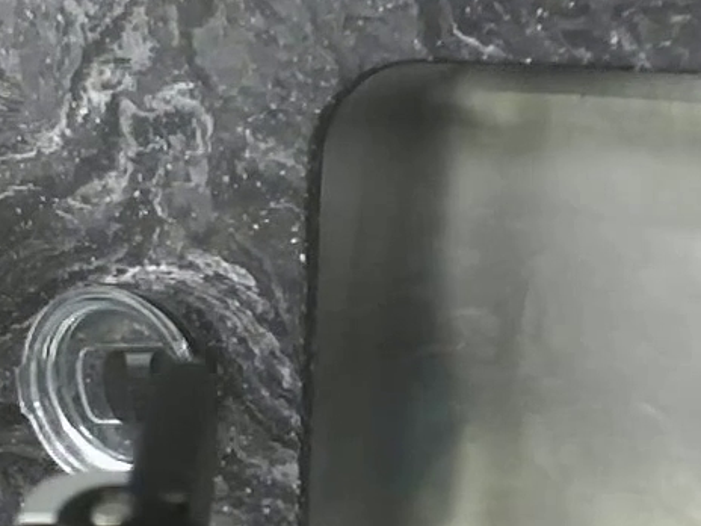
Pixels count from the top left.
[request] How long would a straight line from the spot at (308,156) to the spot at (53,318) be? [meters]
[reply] Close to 0.16 meters.
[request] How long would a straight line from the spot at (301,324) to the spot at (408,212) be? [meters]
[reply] Close to 0.10 meters.
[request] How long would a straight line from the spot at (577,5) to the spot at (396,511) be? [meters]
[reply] Close to 0.30 meters.
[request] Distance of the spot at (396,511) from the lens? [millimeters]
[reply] Looks like 563 millimeters.
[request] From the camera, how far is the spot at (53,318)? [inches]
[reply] 19 inches from the camera.
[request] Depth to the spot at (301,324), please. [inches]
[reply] Maybe 17 inches.
